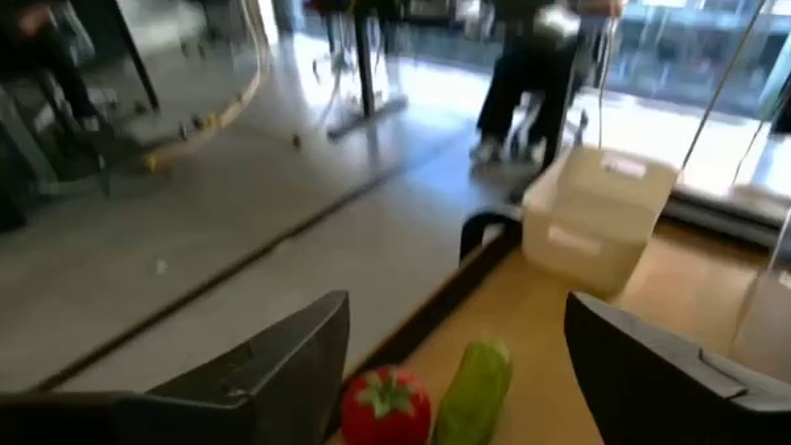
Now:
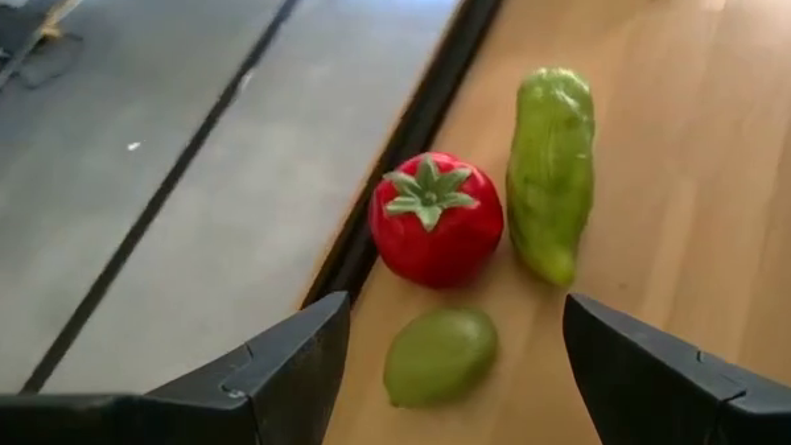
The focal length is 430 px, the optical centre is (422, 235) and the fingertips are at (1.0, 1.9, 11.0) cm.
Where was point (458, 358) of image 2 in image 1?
out of view
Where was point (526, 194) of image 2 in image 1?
[447, 417]
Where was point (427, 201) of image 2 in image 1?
[383, 399]
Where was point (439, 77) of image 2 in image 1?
[428, 314]
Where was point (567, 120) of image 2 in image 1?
[487, 376]
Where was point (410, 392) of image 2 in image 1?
out of view
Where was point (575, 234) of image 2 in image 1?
out of view
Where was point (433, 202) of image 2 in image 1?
[387, 401]
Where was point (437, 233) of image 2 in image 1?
[381, 423]
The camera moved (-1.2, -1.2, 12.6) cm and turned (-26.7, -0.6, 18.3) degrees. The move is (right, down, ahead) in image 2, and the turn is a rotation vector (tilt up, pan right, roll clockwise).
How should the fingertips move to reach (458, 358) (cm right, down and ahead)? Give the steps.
Same point in image 1: out of view, so can't triangulate
Estimated depth ≈ 18.8 cm
Right of the camera = (x − centre x) × depth ÷ focal length = (458 − 422) × 18.8 ÷ 430 = 1.6 cm
Down from the camera = (y − centre y) × depth ÷ focal length = (358 − 235) × 18.8 ÷ 430 = 5.4 cm
Offset = (right, down, depth) − fingertips = (1.6, 5.4, 18.8) − (1.0, 1.9, 11.0) = (0.6, 3.5, 7.8) cm
Between the fingers? no
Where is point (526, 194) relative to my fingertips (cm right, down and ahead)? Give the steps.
Same point in image 1: (447, 417)
Lens distortion: small
Corrected for the turn = (447, 417) rotated by (26.7, 0.6, -18.3) degrees = (471, 194)
Disparity in x = 471 − 526 = -55 px
Pixels from centre = 471 − 422 = 49 px
Depth = (focal length × move right − pixels from centre × move ahead) ÷ disparity = (430 × (-1.2) − 49 × 12.6) ÷ (-55) = (-516 − 617.4) ÷ (-55) = -1133.4 ÷ (-55) = 20.6 cm
Right of the camera = (x − centre x) × depth ÷ focal length = (526 − 422) × 20.6 ÷ 430 = 5.0 cm
Down from the camera = (y − centre y) × depth ÷ focal length = (194 − 235) × 20.6 ÷ 430 = -2.0 cm
Offset = (right, down, depth) − fingertips = (5.0, -2.0, 20.6) − (1.0, 1.9, 11.0) = (4.0, -3.9, 9.6) cm
Between the fingers? no
